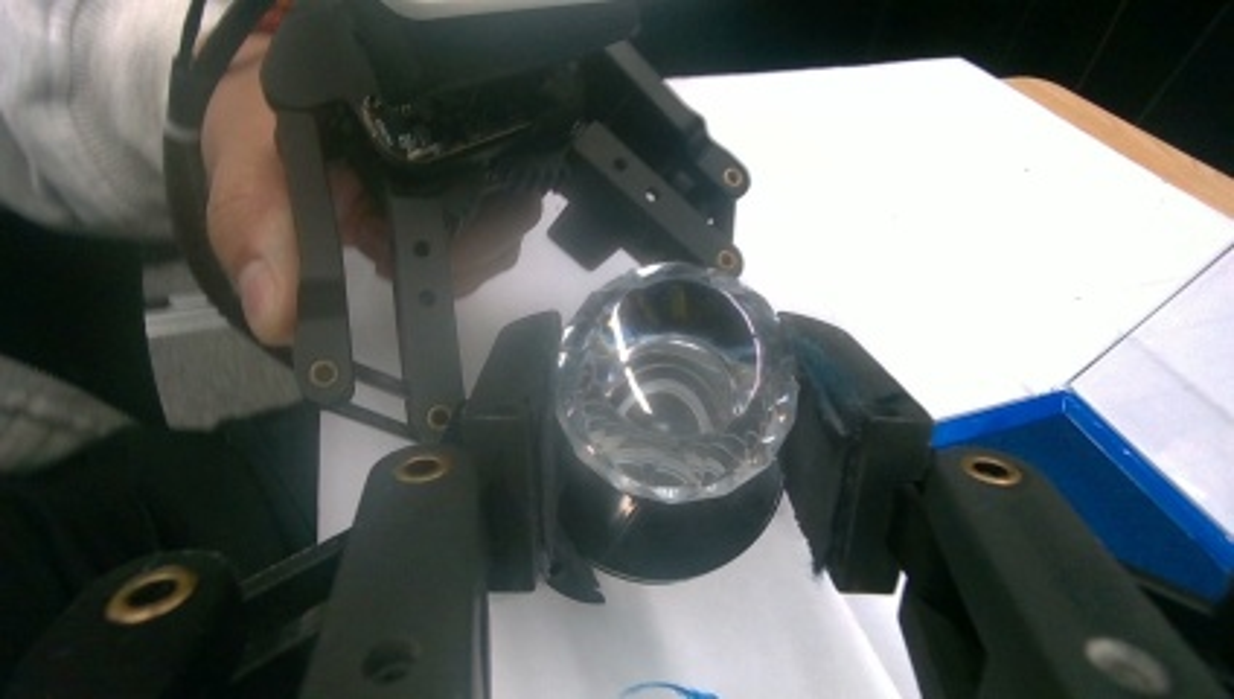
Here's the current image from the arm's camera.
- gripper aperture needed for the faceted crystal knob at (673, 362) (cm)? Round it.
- 3 centimetres.
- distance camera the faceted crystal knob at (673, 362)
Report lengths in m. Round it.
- 0.09 metres.
